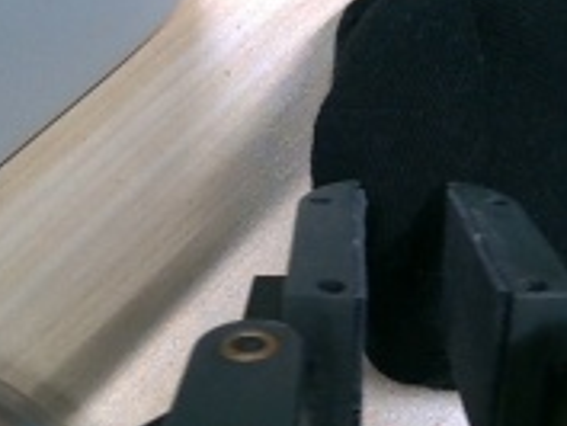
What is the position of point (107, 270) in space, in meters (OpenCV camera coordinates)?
(-0.033, 0.011, 0.136)

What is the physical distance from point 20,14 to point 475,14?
0.263 feet

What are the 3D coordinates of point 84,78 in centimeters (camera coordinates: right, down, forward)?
(-3.8, -2.6, 14.0)

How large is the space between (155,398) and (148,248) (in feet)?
0.094

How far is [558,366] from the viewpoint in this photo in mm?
72

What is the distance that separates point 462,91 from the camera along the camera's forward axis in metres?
0.125

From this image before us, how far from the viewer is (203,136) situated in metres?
0.147

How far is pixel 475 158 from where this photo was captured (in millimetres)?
123

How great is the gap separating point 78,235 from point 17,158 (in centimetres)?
2.0

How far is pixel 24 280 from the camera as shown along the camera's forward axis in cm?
13.3

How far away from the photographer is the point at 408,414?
132mm

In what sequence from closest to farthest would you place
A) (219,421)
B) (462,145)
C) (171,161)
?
(219,421), (462,145), (171,161)

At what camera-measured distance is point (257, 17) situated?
158mm

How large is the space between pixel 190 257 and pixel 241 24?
2.15 inches

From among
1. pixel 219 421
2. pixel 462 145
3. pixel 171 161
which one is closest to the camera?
pixel 219 421

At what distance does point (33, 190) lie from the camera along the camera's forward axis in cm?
13.9

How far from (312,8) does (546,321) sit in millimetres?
108

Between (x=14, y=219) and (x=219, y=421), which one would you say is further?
(x=14, y=219)

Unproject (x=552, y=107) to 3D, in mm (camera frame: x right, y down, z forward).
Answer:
(54, -21, 135)

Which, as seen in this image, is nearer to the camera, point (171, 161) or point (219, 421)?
point (219, 421)

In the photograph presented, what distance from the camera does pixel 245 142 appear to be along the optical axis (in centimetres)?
14.8

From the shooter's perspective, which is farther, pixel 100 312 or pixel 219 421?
pixel 100 312

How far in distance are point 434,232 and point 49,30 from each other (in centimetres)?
7.0
